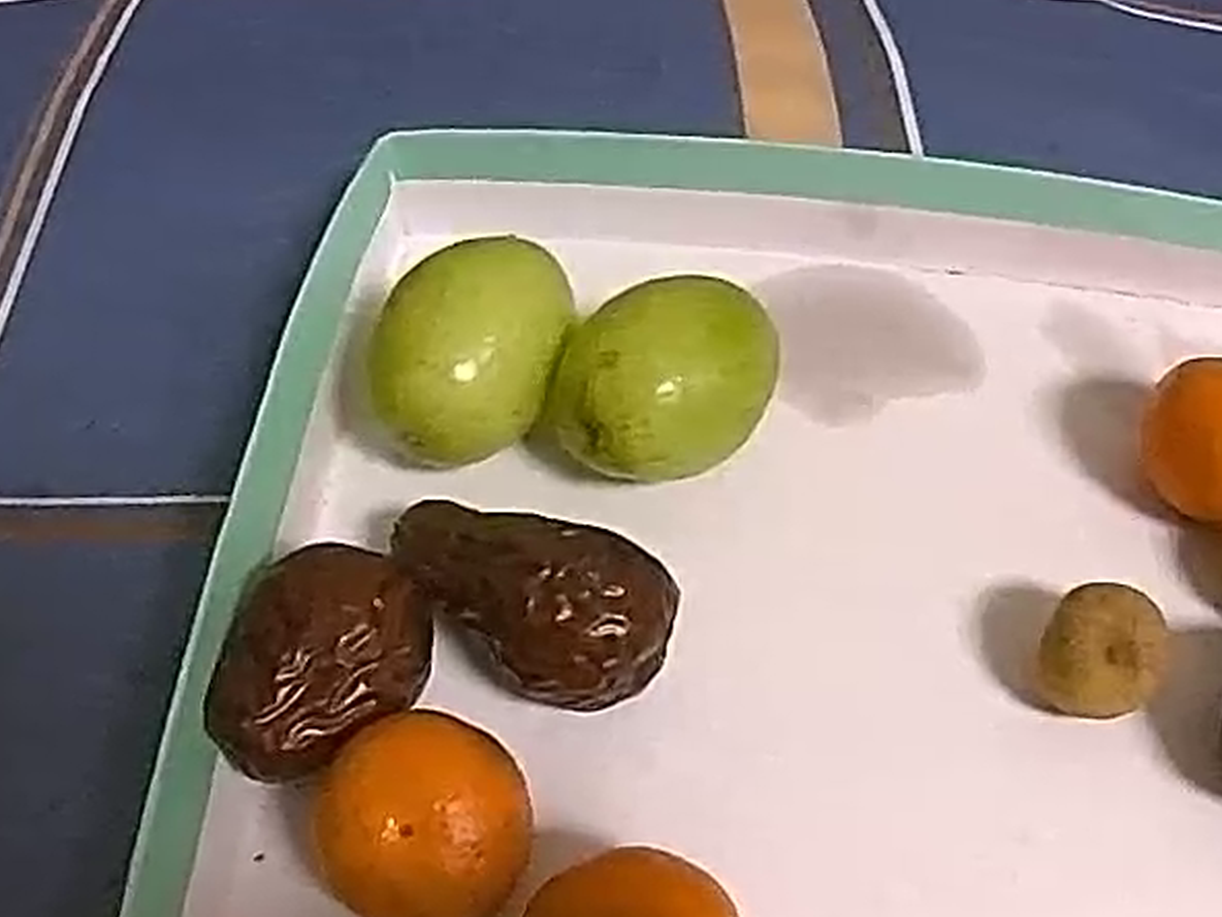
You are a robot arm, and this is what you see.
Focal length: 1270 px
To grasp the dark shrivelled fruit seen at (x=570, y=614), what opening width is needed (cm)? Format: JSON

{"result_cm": 3.0}

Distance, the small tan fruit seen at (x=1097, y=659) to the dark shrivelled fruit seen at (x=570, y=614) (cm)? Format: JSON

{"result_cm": 9.4}

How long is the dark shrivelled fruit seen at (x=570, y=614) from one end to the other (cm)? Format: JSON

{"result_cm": 4.5}

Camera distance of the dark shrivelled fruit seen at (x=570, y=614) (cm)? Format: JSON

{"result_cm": 21.0}

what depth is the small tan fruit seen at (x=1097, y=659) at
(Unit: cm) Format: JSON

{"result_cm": 21.0}

